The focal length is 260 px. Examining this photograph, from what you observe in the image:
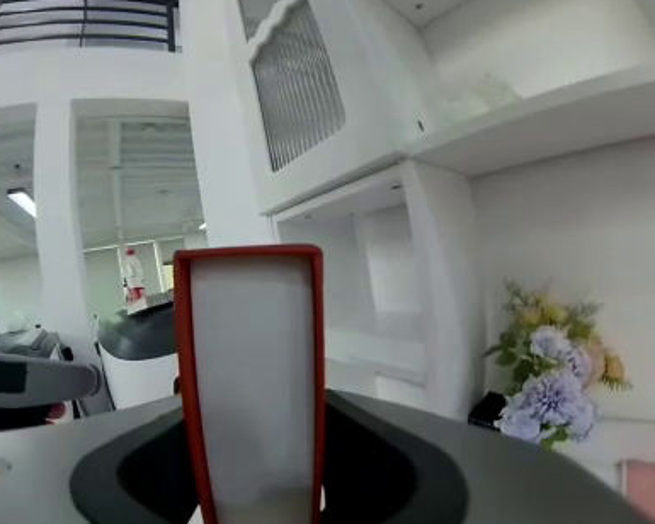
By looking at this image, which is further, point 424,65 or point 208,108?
point 208,108

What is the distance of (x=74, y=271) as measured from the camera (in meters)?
0.937

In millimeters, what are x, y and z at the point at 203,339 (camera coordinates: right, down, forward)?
(-32, 20, 60)

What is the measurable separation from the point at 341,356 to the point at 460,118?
38.4 centimetres

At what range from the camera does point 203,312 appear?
0.198ft

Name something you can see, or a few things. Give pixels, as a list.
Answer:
- white shelves (550,62)

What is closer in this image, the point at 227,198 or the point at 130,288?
the point at 130,288

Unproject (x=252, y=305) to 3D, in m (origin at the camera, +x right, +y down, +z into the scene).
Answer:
(-0.019, 0.011, 0.063)

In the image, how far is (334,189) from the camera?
35.7cm

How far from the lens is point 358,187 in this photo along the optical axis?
332mm

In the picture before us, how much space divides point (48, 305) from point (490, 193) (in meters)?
1.764

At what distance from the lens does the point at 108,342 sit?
60.2cm

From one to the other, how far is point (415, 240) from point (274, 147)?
282mm

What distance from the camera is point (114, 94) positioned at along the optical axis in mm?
1074

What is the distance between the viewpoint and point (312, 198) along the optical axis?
15.31 inches

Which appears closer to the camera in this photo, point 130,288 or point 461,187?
point 461,187

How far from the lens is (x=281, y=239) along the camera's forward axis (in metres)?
0.472

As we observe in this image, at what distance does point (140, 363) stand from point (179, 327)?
770 mm
